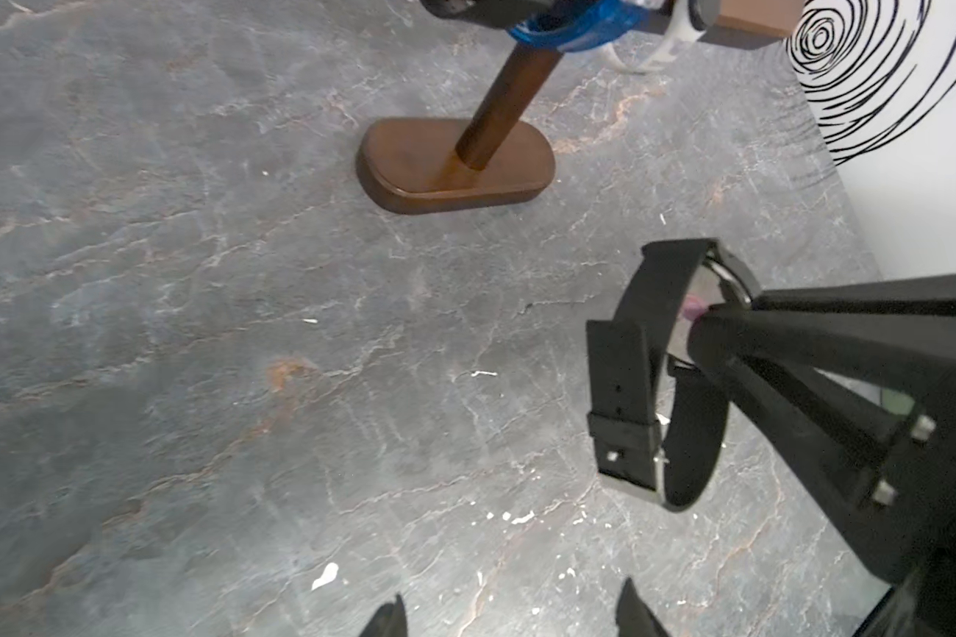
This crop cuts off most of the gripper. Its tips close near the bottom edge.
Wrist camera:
forward end effector travel left to the dark brown wooden T-shaped stand at 433,164 = 22 cm
Vertical TCP aim correction toward the dark brown wooden T-shaped stand at 433,164 (wrist cam) = Up
